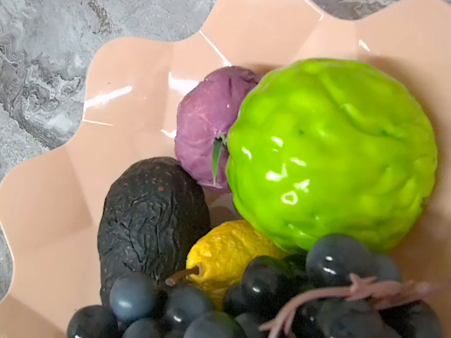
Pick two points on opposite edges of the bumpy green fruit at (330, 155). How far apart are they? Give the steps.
Real size ~ 7.1 cm
Edge pixels: (229, 155), (438, 155)
Apparent size = 438 - 229 = 209 px
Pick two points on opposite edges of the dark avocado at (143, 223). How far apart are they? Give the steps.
Real size ~ 5.6 cm
Edge pixels: (97, 242), (205, 198)
Apparent size = sqrt((205 - 97)**2 + (242 - 198)**2) = 117 px
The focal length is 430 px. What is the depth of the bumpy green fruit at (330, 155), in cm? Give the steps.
Distance from the camera = focal length * real size / apparent size = 430 * 7.1 / 209 = 14.6 cm
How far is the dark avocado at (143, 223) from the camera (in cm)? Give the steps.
Distance from the camera = focal length * real size / apparent size = 430 * 5.6 / 117 = 20.6 cm
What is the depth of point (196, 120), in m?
0.204
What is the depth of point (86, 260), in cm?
25.6
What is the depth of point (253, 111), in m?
0.154
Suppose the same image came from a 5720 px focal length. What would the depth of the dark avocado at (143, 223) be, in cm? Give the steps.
Distance from the camera = focal length * real size / apparent size = 5720 * 5.6 / 117 = 273.8 cm
